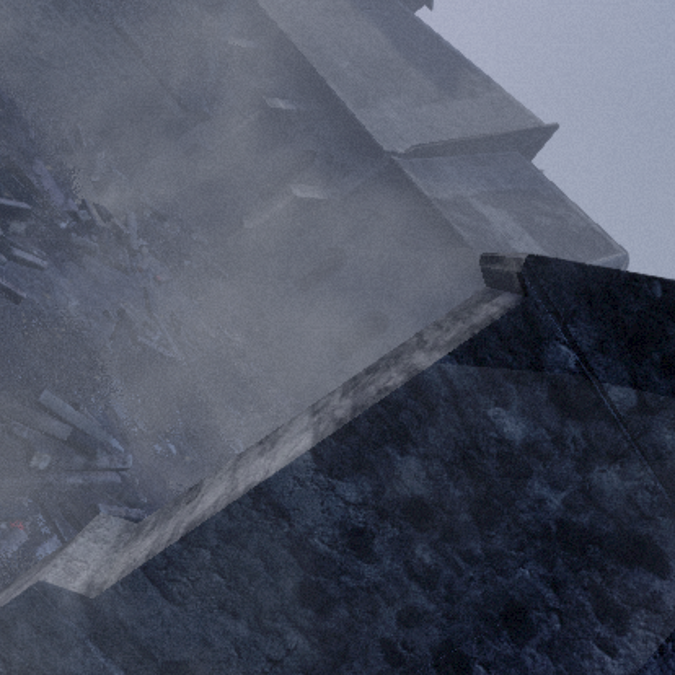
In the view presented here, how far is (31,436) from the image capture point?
5204 mm

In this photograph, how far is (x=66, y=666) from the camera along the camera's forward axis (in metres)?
2.37

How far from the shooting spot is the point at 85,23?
1236cm

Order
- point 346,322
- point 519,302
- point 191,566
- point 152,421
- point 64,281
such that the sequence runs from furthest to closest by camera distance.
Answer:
point 346,322 > point 64,281 > point 152,421 > point 191,566 > point 519,302

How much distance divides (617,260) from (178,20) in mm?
15162

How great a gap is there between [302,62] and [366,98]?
3.40 meters

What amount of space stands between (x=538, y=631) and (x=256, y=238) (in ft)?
52.8

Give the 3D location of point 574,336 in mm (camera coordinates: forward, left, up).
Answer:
(2112, -943, 2)

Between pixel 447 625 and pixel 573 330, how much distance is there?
143 centimetres

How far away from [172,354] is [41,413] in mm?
4788

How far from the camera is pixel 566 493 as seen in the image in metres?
2.25

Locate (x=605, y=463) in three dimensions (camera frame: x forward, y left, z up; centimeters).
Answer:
(223, -113, -53)

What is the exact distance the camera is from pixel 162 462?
8129 mm

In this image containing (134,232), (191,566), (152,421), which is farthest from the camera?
(134,232)

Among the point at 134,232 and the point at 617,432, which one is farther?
the point at 134,232

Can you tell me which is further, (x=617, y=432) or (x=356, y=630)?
(x=356, y=630)

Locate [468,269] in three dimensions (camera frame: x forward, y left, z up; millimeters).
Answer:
(15592, -3863, 1990)

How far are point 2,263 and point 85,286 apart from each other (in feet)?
6.51

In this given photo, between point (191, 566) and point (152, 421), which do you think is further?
point (152, 421)

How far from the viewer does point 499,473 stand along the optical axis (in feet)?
7.32

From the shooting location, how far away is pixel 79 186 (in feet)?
35.5

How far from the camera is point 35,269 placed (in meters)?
8.10

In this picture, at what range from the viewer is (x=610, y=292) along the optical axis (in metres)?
2.06
